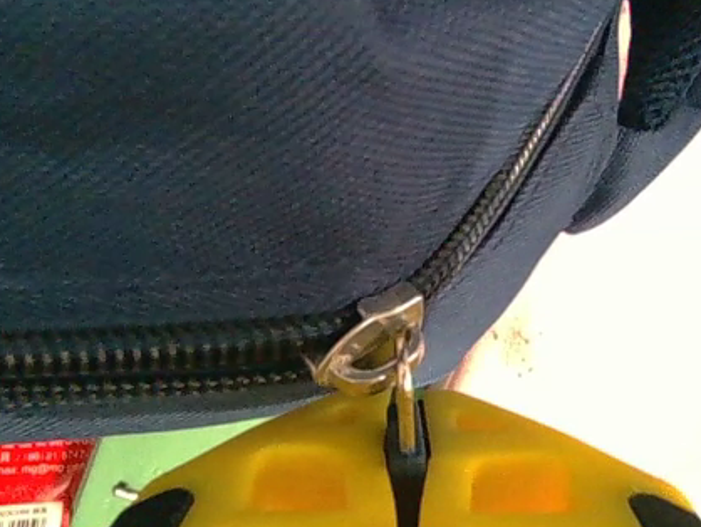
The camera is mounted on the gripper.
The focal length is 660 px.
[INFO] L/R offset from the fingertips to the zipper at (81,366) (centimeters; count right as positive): -3.8
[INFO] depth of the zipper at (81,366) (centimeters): 7.5
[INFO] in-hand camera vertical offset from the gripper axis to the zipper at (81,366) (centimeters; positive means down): -2.0
